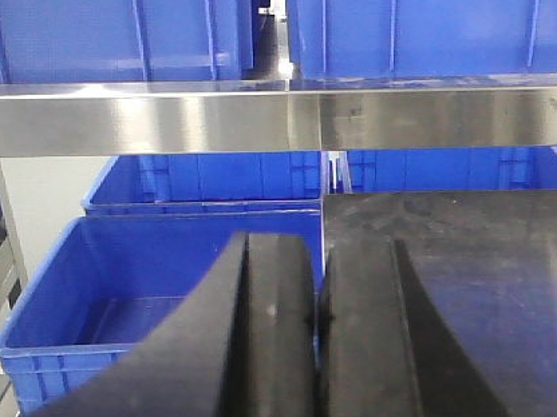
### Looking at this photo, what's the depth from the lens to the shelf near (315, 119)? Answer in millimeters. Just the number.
596

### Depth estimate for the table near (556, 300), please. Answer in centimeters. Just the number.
47.8

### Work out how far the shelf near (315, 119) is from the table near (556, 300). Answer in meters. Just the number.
0.249

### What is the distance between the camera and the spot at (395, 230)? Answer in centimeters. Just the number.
57.2

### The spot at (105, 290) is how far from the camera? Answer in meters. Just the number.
1.156

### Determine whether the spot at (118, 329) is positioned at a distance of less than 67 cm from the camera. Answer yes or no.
No.

